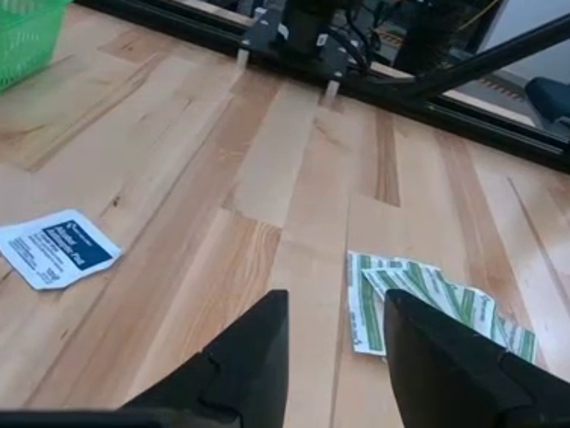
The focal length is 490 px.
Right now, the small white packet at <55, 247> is 195 millimetres from the gripper tips.
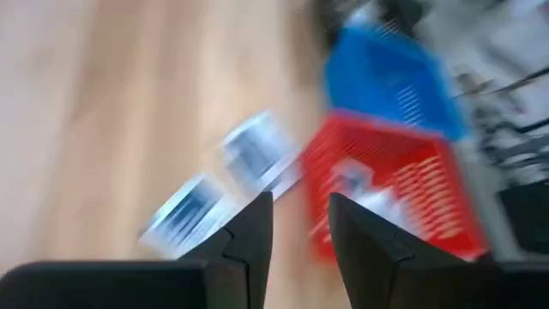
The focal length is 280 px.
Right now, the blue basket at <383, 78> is 307 millimetres from the gripper tips.
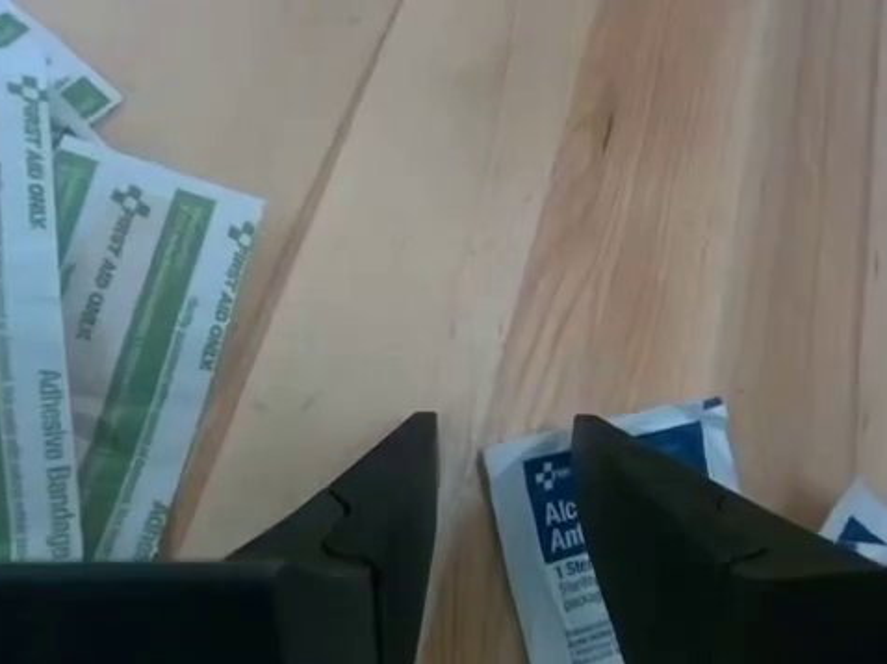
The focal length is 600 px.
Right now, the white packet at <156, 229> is 73 millimetres from the gripper tips.
